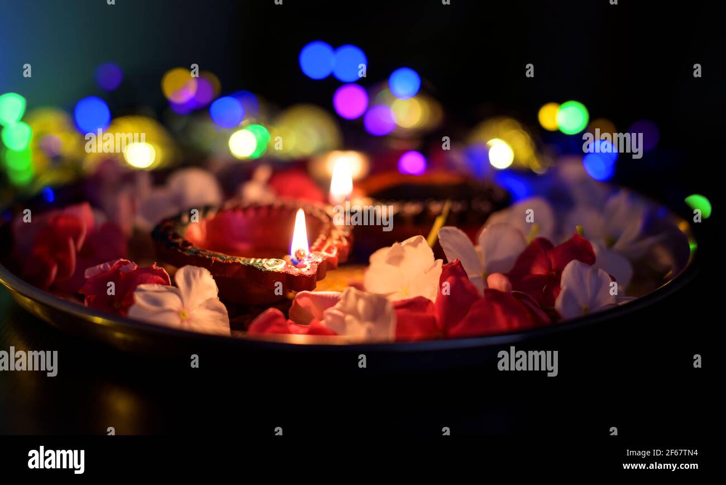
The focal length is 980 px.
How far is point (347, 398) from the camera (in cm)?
31.1
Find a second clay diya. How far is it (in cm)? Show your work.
Location: (253, 248)
Edge pixels: (154, 242), (348, 254)
Span in the image = √((348 − 154)² + (254 − 242)²) = 194 px
Actual span ≈ 7.3 cm
Distance from the camera = focal length × actual span ÷ span in the image = 980 × 7.3 ÷ 194 = 36.9 cm
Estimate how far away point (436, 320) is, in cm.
32.4
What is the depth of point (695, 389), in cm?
32.9
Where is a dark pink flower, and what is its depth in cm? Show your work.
Location: (120, 285)
Edge pixels: (79, 292), (166, 271)
Span in the image = √((166 − 79)² + (292 − 271)²) = 89 px
Actual span ≈ 3.0 cm
Distance from the camera = focal length × actual span ÷ span in the image = 980 × 3.0 ÷ 89 = 33.0 cm
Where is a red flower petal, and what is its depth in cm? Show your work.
Location: (285, 325)
Edge pixels: (251, 323), (336, 334)
Span in the image = √((336 − 251)² + (334 − 323)²) = 86 px
Actual span ≈ 2.8 cm
Distance from the camera = focal length × actual span ÷ span in the image = 980 × 2.8 ÷ 86 = 31.9 cm
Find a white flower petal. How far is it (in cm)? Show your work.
Location: (403, 270)
Edge pixels: (363, 280), (440, 261)
Span in the image = √((440 − 363)² + (280 − 261)²) = 79 px
Actual span ≈ 2.8 cm
Distance from the camera = focal length × actual span ÷ span in the image = 980 × 2.8 ÷ 79 = 34.7 cm
